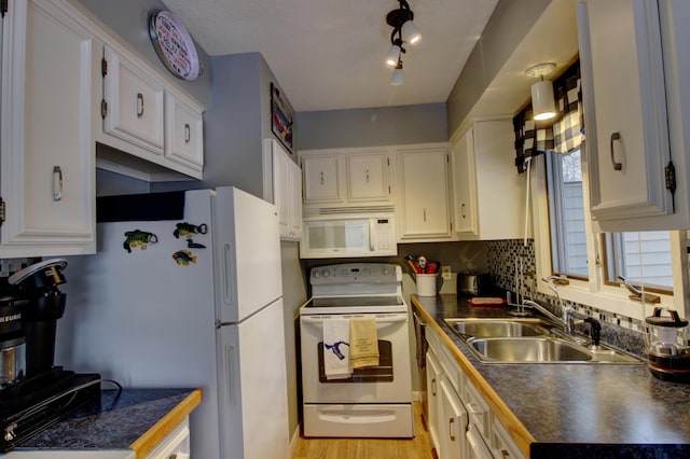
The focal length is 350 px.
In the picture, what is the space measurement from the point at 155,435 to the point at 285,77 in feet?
7.04

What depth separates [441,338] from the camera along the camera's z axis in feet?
6.10

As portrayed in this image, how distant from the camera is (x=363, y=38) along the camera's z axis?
76.6 inches

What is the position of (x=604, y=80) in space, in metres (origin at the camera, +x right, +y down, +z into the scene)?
(0.74, -0.43, 0.99)

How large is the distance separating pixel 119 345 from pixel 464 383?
139 cm

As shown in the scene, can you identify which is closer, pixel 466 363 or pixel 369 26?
pixel 466 363

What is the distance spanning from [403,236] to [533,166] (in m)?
1.09

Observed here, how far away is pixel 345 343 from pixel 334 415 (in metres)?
0.55

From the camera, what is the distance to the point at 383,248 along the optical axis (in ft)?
9.11

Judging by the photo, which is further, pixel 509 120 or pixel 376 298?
pixel 376 298

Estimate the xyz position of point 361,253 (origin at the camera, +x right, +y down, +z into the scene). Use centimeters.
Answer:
(13, 19, 277)

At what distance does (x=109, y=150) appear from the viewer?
4.46 feet

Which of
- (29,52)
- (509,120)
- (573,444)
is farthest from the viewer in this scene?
(509,120)

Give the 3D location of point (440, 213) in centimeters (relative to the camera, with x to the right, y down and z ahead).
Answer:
(78, -13, 284)

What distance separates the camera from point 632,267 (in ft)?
4.72

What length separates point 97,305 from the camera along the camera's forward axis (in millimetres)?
1321

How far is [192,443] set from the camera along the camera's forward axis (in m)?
1.32

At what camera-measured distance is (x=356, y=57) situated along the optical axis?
7.07ft

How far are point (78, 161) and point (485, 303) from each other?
2.37 meters

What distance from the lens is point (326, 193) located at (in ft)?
9.49

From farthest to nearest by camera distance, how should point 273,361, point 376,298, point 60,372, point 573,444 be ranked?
point 376,298
point 273,361
point 60,372
point 573,444

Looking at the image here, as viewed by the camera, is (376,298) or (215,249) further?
(376,298)

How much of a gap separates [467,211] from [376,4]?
143cm
